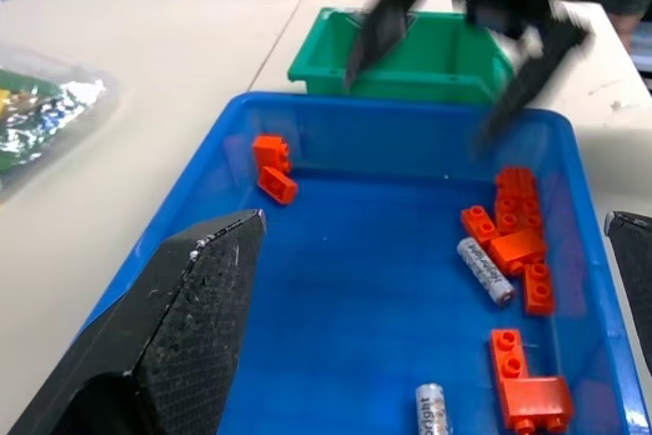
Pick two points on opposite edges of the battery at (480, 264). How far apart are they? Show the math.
Physical span ≈ 4.7 cm
Opposite edges: (461, 240), (509, 301)
Span in pixels = √((509 − 461)² + (301 − 240)²) = 78 px
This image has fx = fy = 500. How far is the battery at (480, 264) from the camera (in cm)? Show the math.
Distance = focal length × physical span ÷ span in pixels = 500 × 4.7 ÷ 78 = 30.1 cm
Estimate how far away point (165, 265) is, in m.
0.070
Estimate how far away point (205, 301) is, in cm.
7.1
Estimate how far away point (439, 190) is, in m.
0.359
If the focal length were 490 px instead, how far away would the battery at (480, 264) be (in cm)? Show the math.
Distance = focal length × physical span ÷ span in pixels = 490 × 4.7 ÷ 78 = 29.5 cm
